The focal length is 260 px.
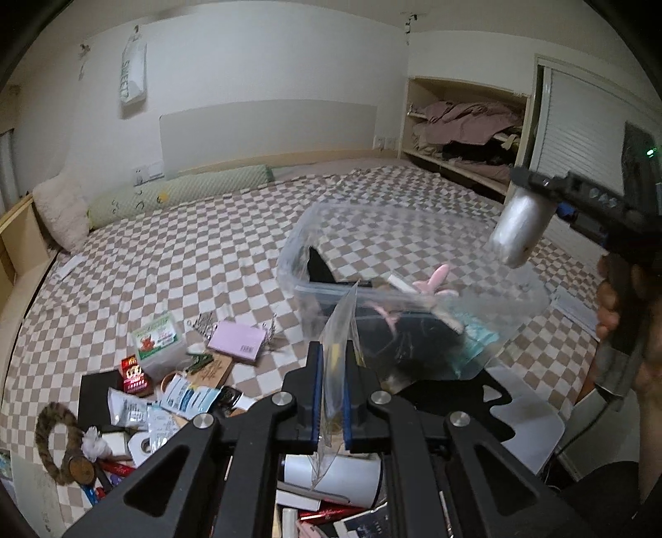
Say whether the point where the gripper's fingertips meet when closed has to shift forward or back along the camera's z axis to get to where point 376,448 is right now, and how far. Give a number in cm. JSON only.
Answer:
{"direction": "back", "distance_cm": 6.5}

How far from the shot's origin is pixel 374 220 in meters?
0.463

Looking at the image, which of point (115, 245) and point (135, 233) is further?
point (135, 233)

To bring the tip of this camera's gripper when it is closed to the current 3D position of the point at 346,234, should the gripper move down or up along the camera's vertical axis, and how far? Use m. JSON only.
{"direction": "up", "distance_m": 0.129}

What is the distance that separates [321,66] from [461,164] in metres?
0.921

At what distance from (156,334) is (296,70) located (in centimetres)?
125.1

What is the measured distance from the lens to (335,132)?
1.223 m

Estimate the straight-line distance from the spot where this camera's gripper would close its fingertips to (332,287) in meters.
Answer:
0.142

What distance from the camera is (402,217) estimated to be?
1.495ft

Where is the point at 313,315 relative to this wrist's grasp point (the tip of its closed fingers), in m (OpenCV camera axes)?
(-0.018, 0.004, 0.175)

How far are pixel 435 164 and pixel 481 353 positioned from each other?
1.345m

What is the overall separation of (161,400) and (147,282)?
1.217ft

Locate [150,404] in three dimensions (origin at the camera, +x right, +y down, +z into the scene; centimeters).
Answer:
(-29.2, 19.8, 30.6)

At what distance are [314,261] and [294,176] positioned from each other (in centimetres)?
89.8

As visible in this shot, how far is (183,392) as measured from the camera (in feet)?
1.076

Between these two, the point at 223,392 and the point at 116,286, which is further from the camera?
the point at 116,286

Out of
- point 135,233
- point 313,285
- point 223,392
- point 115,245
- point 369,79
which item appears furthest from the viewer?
point 369,79

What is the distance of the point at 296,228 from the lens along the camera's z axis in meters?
0.384

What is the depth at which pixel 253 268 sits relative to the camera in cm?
61.3

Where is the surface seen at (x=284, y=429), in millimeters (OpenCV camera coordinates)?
(-13, 45, 69)

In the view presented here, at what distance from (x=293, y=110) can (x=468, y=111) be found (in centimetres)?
91.9

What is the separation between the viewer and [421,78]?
1070 millimetres

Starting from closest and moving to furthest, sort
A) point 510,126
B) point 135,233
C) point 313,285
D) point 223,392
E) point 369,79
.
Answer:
point 313,285 → point 223,392 → point 135,233 → point 510,126 → point 369,79

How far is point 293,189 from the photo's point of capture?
101.6cm

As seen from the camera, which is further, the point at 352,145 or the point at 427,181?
the point at 352,145

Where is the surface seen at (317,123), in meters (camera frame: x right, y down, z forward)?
(-0.055, -0.838, 1.142)

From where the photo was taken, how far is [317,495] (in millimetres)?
220
